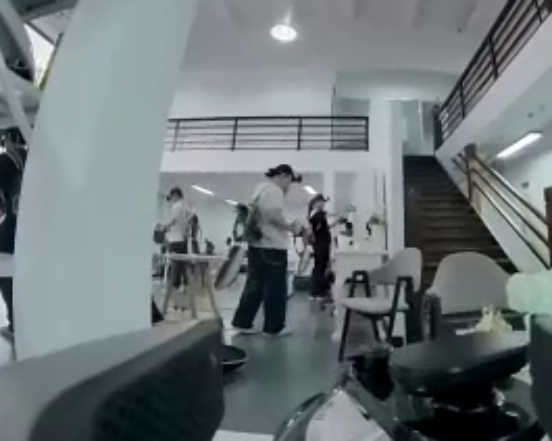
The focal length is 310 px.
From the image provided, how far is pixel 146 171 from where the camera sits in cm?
81.5

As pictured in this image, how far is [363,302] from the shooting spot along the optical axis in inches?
79.34

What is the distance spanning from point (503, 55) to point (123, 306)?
14.524ft

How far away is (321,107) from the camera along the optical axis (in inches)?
253.40

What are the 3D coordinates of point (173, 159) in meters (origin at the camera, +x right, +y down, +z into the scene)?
(-2.294, -1.302, 7.138)

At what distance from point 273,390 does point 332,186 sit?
464.2 centimetres

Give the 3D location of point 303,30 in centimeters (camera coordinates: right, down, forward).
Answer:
(39.9, -427.2, 639.0)

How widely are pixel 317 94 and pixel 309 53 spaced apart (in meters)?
0.982

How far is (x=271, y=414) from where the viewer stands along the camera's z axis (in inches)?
62.98

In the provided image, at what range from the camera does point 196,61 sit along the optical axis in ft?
23.250

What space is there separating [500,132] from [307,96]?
4112 mm

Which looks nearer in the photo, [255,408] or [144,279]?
[144,279]

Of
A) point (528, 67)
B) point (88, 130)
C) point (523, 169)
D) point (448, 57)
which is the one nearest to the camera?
point (88, 130)

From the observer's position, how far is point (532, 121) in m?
3.346

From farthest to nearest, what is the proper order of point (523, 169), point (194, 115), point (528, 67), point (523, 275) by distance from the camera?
point (194, 115), point (523, 169), point (528, 67), point (523, 275)

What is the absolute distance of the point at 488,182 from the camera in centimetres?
361.6

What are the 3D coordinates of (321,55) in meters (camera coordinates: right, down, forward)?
(0.838, -3.587, 6.253)

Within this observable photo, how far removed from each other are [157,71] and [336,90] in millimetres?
6372

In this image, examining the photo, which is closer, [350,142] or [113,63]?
[113,63]

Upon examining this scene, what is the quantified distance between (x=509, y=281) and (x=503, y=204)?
378.7 centimetres

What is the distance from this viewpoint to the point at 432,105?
19.980 feet

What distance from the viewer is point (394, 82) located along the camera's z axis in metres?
6.155

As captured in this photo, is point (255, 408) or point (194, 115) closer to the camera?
point (255, 408)
